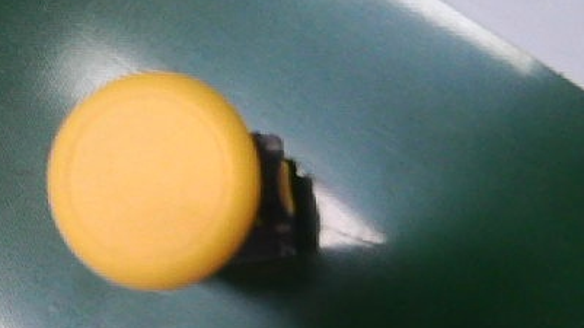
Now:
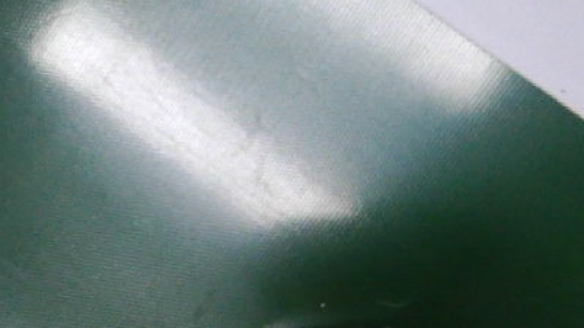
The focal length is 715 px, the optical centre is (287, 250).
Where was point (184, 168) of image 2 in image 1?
hidden
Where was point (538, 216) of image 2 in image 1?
[527, 171]
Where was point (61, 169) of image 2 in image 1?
hidden
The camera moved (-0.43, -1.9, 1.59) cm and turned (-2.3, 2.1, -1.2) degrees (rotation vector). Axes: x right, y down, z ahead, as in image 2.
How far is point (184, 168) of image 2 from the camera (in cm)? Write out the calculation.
Same point in image 1: hidden, so can't triangulate
Estimated depth ≈ 18.1 cm
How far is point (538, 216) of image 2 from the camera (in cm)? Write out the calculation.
Same point in image 1: (527, 171)
Lens distortion: small
Without the rotation = (527, 171) rotated by (2.3, -2.1, 1.2) degrees = (501, 148)
Parallax in y = 148 - 216 = -68 px
Pixels from centre = 148 - 250 = -102 px
Depth = (focal length · move down - pixels from centre · move ahead) / parallax = (715 · (-1.9) - (-102) · 1.59) / (-68) = (-1358.5 - (-162.18)) / (-68) = -1196.32 / (-68) = 17.6 cm
